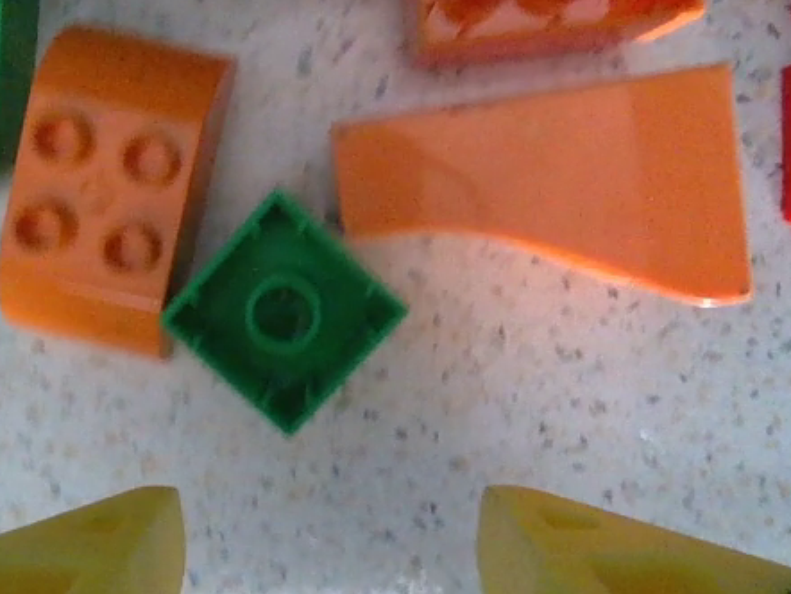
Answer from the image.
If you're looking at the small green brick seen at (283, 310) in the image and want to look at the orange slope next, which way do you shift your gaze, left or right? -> right
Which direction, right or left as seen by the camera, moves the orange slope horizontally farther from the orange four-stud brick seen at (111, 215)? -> right
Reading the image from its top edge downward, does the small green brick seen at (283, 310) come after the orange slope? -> yes
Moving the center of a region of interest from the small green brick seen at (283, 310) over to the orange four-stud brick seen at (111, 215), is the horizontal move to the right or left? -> left
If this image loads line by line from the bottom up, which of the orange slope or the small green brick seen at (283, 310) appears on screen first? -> the small green brick
